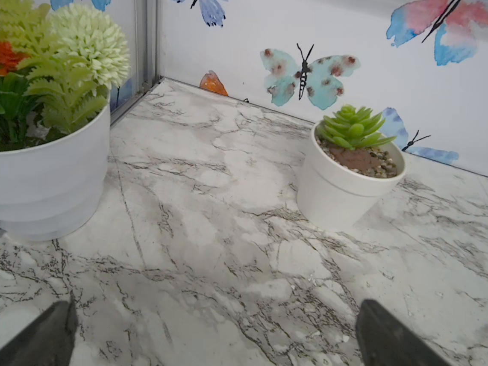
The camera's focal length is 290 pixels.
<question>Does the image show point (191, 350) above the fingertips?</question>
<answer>no</answer>
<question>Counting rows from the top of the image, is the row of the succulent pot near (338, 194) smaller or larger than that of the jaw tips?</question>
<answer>smaller</answer>
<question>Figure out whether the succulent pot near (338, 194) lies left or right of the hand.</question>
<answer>right</answer>
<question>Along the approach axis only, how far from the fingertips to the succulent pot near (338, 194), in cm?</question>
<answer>16.1cm</answer>
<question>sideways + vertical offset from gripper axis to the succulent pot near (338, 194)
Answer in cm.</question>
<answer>12.2cm right and 7.0cm down</answer>
